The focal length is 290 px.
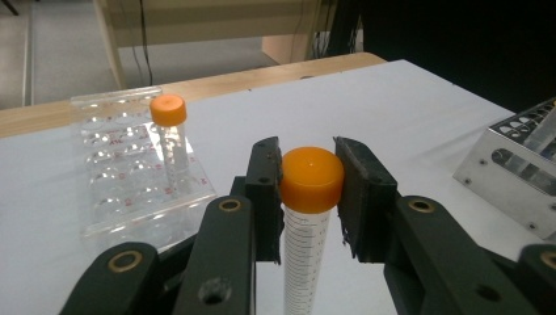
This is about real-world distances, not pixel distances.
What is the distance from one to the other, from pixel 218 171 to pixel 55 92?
1.760 m

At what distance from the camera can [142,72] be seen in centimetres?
168.8

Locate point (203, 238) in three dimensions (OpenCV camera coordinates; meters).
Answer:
(-0.016, 0.017, 0.061)

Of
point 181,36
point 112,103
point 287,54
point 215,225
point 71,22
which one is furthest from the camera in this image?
point 71,22

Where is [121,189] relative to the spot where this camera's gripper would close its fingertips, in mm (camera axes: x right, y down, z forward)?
(-110, 19, 71)

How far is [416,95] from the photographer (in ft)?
1.656

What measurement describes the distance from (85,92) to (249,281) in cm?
192.7

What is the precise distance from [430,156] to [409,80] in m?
0.242

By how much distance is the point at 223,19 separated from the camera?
1.486 meters

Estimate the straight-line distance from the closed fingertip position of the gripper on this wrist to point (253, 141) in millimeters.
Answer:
243

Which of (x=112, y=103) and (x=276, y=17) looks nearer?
(x=112, y=103)

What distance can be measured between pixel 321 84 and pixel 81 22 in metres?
2.817

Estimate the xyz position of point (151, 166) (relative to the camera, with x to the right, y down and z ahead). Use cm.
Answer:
(-8.9, 0.6, 20.1)

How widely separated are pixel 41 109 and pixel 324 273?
42.1 cm

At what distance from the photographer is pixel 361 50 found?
5.127 feet

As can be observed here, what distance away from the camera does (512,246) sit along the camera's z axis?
275mm

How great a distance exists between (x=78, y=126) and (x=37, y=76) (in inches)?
77.74

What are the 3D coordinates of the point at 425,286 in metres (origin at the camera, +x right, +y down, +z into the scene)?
(0.029, 0.025, 0.056)

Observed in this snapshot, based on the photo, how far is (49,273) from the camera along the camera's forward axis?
0.672 feet

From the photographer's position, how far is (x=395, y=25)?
51.12 inches

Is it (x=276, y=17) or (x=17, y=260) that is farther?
(x=276, y=17)

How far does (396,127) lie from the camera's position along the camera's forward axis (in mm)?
414

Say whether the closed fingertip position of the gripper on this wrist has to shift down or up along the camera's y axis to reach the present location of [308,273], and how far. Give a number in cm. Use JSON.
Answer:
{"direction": "down", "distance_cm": 4.5}

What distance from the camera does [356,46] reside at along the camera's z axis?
61.62 inches

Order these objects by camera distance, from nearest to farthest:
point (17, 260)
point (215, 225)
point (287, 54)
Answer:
1. point (215, 225)
2. point (17, 260)
3. point (287, 54)

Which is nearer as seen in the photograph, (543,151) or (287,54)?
(543,151)

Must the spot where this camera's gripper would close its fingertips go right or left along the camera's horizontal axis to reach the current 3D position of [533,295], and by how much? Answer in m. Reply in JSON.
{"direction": "right", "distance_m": 0.040}
